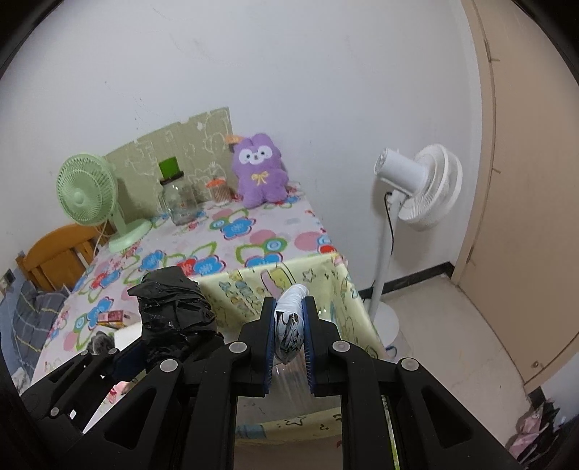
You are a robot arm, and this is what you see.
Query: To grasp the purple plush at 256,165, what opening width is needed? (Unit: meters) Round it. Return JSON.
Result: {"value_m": 0.12}
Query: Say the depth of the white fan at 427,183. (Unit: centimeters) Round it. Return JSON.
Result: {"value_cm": 53}
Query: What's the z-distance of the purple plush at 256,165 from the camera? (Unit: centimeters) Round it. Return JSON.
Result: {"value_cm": 55}
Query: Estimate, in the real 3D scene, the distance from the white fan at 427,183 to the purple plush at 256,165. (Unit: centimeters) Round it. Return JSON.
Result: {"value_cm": 48}
